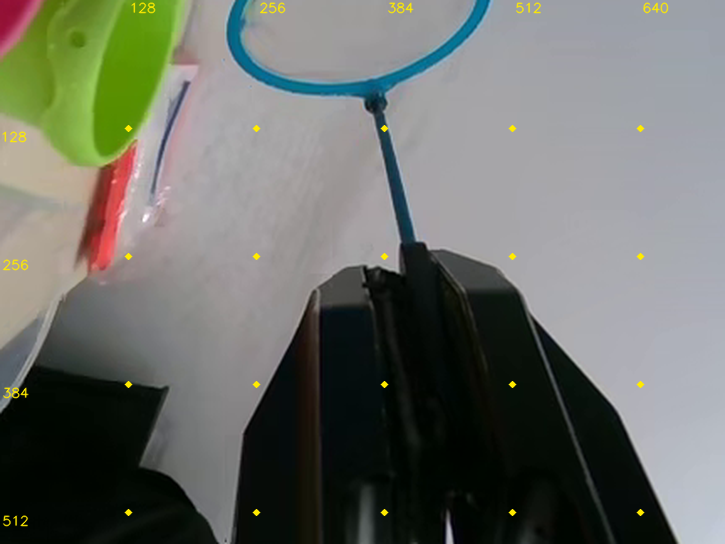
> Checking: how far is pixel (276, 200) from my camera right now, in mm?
814
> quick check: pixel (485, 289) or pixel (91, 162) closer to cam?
pixel (485, 289)
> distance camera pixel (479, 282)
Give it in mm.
77
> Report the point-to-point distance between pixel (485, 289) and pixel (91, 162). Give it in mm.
279
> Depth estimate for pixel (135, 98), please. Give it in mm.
361
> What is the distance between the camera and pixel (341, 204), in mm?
807
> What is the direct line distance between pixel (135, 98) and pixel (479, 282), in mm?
331
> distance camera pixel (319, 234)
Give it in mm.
825
